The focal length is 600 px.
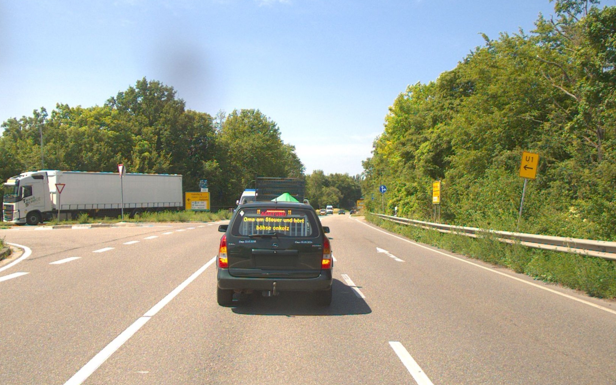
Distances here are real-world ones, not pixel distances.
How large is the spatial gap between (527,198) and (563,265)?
28.6 ft

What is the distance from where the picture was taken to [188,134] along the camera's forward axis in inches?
2885

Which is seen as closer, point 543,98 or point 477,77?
point 543,98

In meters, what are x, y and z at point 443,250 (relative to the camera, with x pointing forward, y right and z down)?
(19.63, 4.37, 1.79)

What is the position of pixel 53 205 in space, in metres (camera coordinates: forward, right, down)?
(45.62, -19.43, 0.95)

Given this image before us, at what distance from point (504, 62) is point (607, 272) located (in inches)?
635

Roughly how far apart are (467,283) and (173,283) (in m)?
5.41

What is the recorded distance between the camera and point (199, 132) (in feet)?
260

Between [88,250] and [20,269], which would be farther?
[88,250]

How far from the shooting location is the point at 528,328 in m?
7.33

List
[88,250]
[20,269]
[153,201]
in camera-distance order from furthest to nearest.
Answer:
[153,201] → [88,250] → [20,269]

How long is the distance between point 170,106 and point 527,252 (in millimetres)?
62006

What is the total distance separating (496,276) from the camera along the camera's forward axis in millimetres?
12467

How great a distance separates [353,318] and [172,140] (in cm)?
6538

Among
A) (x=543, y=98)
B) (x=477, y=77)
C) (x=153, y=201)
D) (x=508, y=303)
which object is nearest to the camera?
(x=508, y=303)

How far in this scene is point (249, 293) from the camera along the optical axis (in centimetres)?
819

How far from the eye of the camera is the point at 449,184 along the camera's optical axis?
102ft

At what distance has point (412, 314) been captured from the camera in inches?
320

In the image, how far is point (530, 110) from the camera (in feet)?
81.2

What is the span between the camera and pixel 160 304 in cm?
844

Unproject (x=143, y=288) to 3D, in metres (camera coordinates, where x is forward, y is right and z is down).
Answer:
(9.99, -2.74, 1.52)

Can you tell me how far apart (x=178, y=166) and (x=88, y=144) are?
42.8 feet

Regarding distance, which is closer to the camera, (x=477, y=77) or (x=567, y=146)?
(x=567, y=146)
